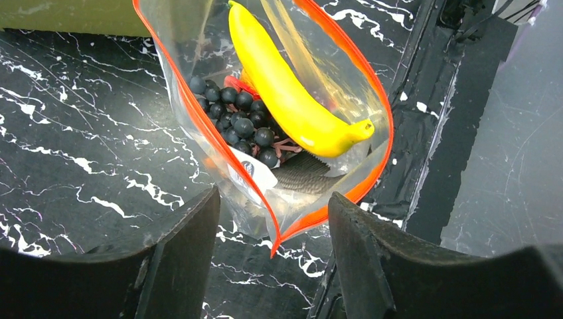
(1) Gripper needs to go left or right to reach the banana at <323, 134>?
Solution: right
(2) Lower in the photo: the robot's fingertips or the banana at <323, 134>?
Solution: The robot's fingertips
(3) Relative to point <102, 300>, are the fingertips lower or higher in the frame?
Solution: Higher
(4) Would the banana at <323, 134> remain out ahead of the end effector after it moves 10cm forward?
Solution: No
